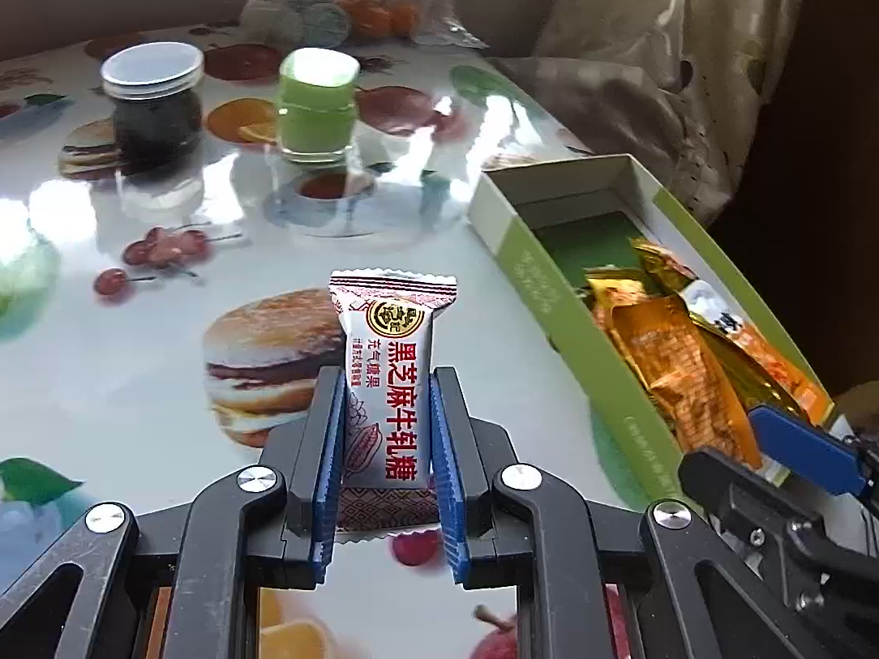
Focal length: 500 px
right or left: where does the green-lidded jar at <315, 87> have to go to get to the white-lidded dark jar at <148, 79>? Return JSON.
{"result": "left"}

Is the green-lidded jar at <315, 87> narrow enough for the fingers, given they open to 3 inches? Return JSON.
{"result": true}

